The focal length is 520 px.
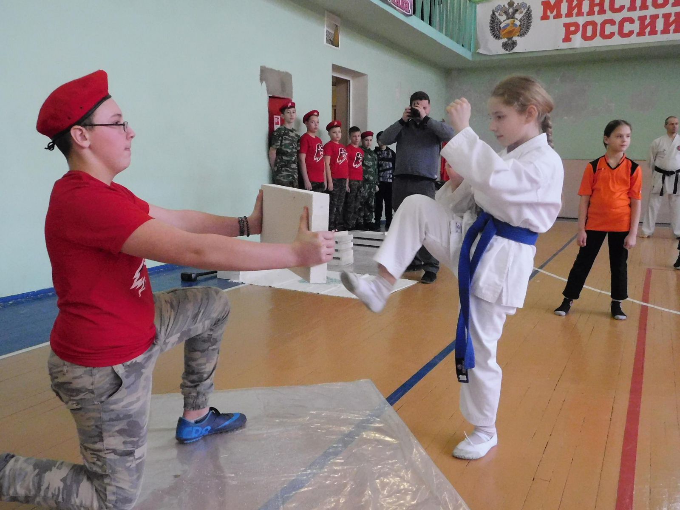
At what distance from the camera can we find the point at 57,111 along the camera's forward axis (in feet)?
4.28

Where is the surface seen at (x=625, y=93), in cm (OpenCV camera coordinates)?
(553, -313, 1012)

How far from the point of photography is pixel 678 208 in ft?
23.3

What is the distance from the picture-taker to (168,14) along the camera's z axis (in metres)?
4.72

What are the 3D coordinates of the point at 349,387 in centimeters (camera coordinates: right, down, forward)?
(4, 61, 240)

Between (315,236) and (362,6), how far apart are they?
635 centimetres

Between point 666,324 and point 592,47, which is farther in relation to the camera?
point 592,47

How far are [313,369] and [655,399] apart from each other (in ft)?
5.23

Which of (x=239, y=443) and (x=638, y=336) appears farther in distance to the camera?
(x=638, y=336)

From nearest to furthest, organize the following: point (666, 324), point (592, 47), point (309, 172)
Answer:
point (666, 324)
point (309, 172)
point (592, 47)

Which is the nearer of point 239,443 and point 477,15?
point 239,443

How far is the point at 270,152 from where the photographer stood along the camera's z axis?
6.16 m

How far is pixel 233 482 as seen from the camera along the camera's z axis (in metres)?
1.71

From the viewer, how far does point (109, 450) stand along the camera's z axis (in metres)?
1.38

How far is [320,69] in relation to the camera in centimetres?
704

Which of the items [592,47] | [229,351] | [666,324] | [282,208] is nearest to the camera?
[282,208]

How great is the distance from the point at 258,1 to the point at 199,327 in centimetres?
511

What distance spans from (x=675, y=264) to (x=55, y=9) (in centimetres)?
618

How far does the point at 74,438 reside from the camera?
197 centimetres

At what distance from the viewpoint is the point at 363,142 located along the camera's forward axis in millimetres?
8094

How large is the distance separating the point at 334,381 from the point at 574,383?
1167mm

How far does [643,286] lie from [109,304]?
468cm

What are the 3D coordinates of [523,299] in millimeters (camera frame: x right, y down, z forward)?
(628, 152, 1789)
